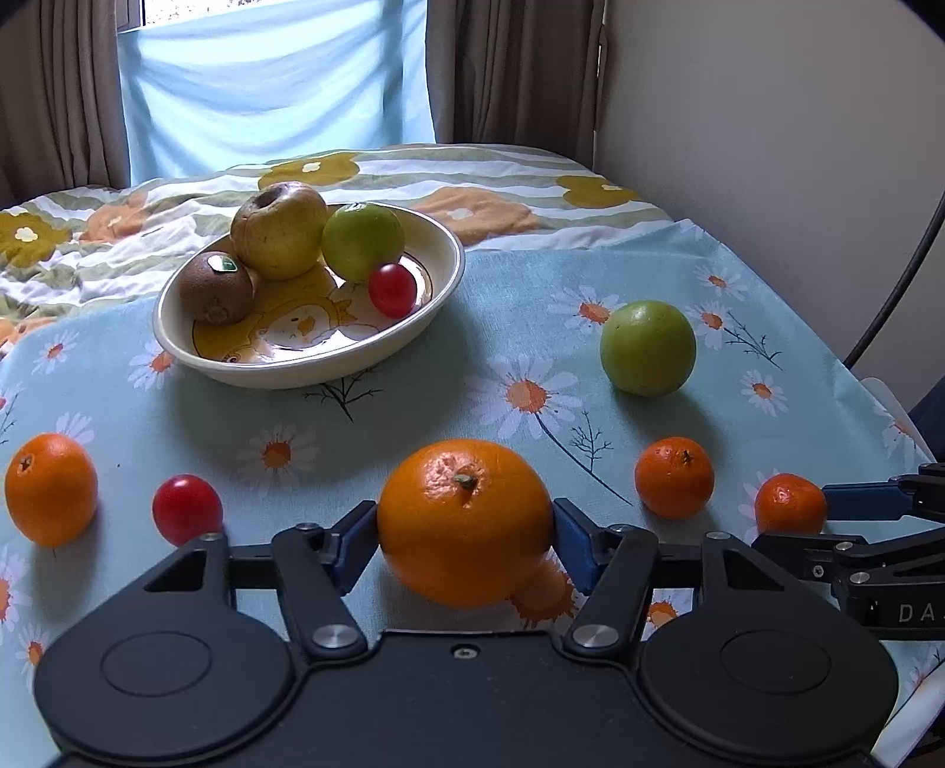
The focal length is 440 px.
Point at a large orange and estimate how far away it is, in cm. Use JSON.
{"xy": [465, 523], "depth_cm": 12.1}
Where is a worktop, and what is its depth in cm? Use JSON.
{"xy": [473, 378], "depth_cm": 23.2}
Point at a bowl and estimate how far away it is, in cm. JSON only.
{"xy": [440, 298], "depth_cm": 21.8}
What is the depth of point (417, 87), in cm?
119.5
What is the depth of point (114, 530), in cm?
15.6
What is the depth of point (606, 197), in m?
0.86
